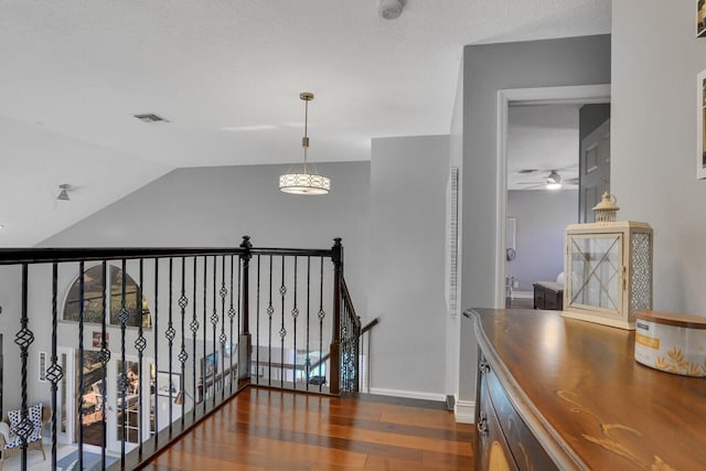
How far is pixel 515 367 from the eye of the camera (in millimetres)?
704

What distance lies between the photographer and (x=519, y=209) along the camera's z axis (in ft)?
25.1

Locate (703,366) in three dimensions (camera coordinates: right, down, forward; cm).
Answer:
(66, 25, 69)

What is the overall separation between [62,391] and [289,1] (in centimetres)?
875

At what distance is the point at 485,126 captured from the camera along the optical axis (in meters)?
2.40

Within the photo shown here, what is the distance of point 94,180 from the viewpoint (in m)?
6.16

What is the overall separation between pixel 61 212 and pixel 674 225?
333 inches

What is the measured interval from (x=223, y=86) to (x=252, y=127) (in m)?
1.20

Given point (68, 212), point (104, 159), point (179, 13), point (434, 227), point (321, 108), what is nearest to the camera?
point (179, 13)

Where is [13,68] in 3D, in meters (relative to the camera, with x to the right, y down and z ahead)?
(-2.67, -1.31, 2.89)

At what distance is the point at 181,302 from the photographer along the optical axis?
6.99 ft

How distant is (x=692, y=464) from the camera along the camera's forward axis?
1.28ft

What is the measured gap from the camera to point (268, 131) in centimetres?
456

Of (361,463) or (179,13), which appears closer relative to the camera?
(361,463)

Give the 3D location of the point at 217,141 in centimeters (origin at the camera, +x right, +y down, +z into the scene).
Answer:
(-186, -129, 506)

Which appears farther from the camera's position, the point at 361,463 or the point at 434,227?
the point at 434,227

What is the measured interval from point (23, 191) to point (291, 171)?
4049 millimetres

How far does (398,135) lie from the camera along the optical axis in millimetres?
4664

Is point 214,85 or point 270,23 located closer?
point 270,23

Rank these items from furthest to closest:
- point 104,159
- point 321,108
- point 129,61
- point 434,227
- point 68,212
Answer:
point 68,212
point 104,159
point 434,227
point 321,108
point 129,61

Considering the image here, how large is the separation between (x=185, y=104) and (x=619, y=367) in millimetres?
3973

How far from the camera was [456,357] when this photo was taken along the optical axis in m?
2.68

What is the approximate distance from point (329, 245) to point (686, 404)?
5.65 metres
